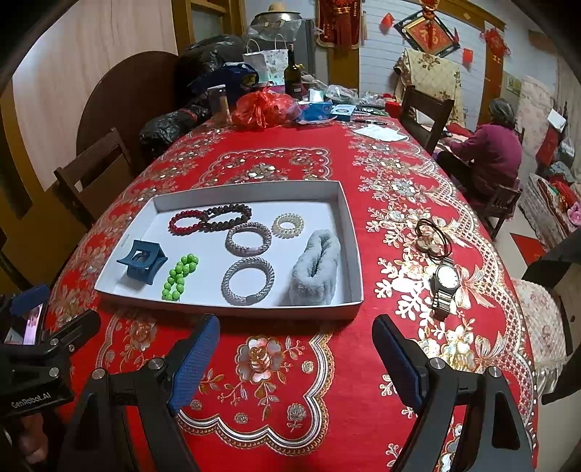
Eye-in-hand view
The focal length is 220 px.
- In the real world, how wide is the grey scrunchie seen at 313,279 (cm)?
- 3.8 cm
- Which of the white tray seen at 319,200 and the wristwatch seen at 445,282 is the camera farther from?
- the white tray
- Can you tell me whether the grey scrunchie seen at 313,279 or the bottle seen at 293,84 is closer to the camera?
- the grey scrunchie
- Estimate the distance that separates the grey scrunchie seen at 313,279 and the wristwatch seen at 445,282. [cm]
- 16.2 cm
